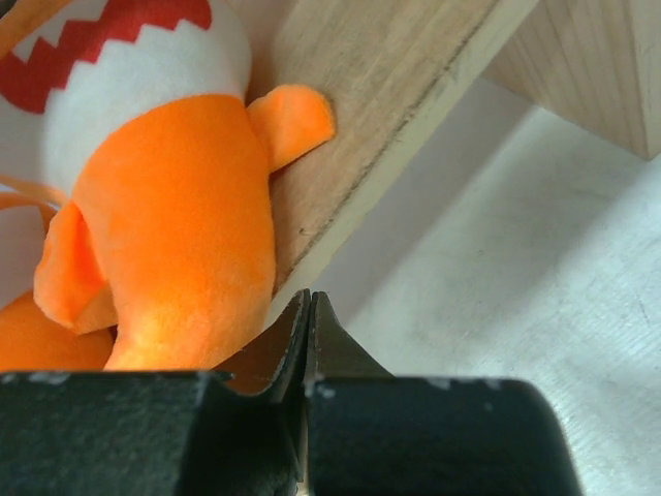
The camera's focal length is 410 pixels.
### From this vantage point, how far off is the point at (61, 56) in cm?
13.3 centimeters.

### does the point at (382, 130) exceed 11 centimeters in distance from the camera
Yes.

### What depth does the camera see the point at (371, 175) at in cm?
13.9 centimeters.

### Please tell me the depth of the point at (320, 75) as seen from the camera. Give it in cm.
16.5 centimeters.

